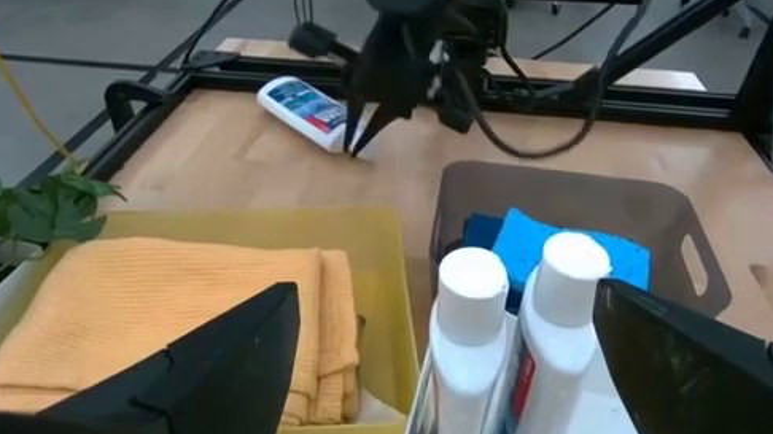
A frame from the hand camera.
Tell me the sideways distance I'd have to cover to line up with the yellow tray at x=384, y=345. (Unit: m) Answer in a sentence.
Laterally, the yellow tray at x=384, y=345 lies away from the gripper tips by 0.019 metres to the left.
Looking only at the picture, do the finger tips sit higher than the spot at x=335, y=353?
Yes.
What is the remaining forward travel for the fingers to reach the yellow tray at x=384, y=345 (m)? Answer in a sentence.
For the fingertips to be even with the yellow tray at x=384, y=345, the arm must advance 0.218 metres.
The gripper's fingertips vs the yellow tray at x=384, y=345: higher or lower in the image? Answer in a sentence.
In the image, the gripper's fingertips appear higher than the yellow tray at x=384, y=345.
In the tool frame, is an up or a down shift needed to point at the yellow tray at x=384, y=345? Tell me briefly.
Shift down.
